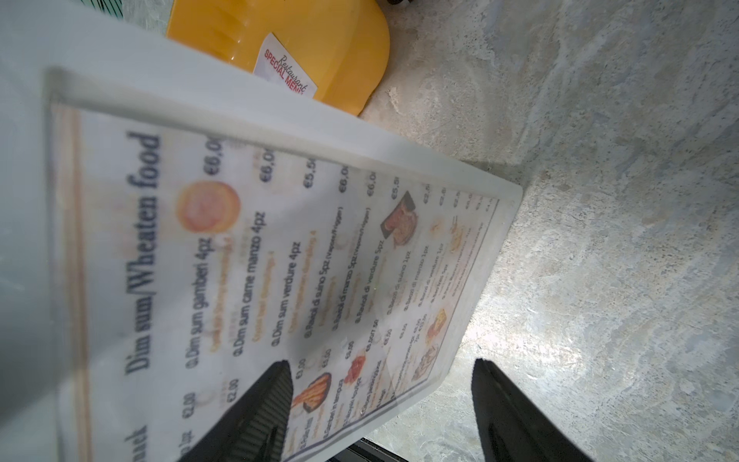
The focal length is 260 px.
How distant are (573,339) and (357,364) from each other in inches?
5.84

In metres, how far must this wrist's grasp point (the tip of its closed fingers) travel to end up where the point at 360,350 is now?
0.037

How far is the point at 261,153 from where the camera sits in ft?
0.250

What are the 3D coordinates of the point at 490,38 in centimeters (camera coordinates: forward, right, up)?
(18.9, 8.4, 13.0)

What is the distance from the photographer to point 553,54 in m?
0.171

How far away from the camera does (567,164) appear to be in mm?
171

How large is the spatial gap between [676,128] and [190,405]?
0.851 feet

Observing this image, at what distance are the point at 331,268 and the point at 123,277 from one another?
60mm

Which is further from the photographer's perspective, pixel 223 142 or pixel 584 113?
pixel 584 113

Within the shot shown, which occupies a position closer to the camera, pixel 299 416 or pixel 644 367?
pixel 299 416

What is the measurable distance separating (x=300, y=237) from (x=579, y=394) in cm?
20.9

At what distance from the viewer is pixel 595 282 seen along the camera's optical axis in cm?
16.7

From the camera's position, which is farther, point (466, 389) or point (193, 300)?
point (466, 389)

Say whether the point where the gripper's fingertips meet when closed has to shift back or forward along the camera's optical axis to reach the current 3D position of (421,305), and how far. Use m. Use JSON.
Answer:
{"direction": "forward", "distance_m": 0.058}

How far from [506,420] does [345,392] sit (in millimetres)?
87

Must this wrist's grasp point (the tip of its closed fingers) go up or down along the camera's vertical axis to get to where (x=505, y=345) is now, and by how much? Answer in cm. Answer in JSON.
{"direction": "down", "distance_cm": 3.1}

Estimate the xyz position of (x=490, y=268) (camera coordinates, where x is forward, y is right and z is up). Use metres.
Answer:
(0.195, 0.087, -0.028)

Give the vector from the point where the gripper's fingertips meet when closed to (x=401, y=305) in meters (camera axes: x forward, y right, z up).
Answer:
(0.045, 0.014, 0.012)

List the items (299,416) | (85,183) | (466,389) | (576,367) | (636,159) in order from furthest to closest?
(466,389) → (576,367) → (636,159) → (299,416) → (85,183)

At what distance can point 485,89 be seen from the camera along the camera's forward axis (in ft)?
0.633

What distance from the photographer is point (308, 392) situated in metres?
0.117

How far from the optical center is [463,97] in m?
0.201

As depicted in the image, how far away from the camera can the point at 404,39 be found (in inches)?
8.78

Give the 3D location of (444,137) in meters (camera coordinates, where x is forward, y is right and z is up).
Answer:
(0.211, 0.056, 0.069)

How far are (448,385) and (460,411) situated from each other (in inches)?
0.82

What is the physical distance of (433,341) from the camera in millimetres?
179

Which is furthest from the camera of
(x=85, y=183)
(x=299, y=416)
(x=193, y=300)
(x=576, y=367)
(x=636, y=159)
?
(x=576, y=367)
